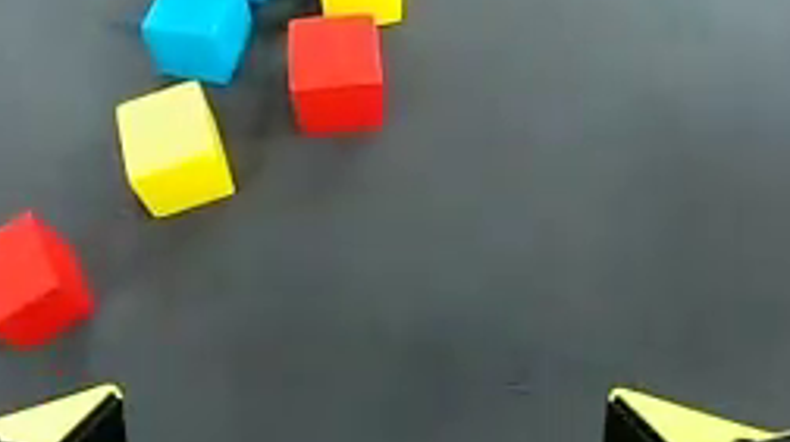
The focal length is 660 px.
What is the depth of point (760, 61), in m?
0.24
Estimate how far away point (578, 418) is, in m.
0.18
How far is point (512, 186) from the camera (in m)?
0.22
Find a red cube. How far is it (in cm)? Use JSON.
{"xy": [29, 293], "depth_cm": 18.4}
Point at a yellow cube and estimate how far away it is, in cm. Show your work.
Position in the image: (177, 161)
Edge pixels: (153, 96), (190, 206)
Apparent size = √((190 − 153)² + (206 − 96)²) = 116 px
Actual size ≈ 3.9 cm
Depth = focal length × actual size ÷ apparent size = 660 × 3.9 ÷ 116 = 22.2 cm
